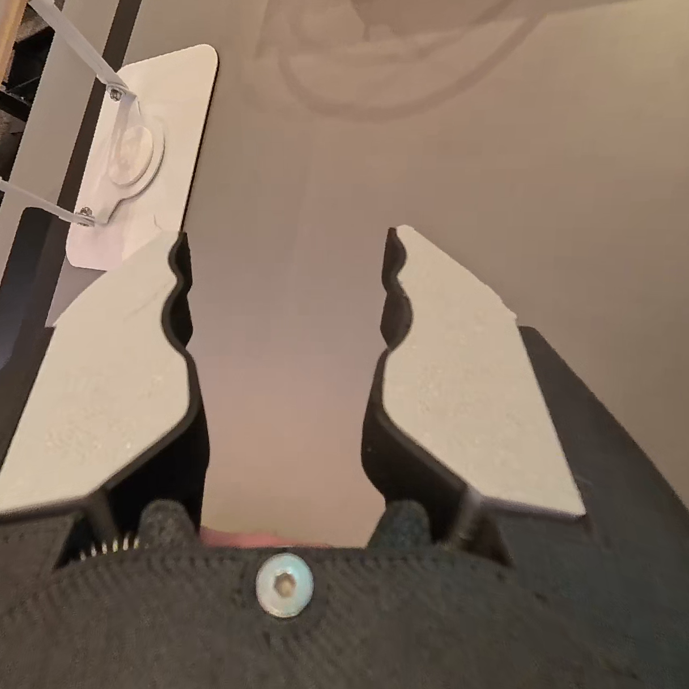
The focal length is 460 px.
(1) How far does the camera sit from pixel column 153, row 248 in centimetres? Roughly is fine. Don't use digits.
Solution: eleven centimetres
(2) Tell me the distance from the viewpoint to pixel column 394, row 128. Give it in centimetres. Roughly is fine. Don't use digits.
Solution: twenty-nine centimetres
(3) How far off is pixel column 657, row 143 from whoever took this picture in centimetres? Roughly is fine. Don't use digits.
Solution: twenty-three centimetres
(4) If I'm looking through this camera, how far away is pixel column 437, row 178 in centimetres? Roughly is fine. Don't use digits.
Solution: twenty-eight centimetres
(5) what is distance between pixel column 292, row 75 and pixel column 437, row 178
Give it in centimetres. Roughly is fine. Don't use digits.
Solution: sixteen centimetres
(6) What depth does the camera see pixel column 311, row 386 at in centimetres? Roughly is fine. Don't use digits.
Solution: thirty-one centimetres
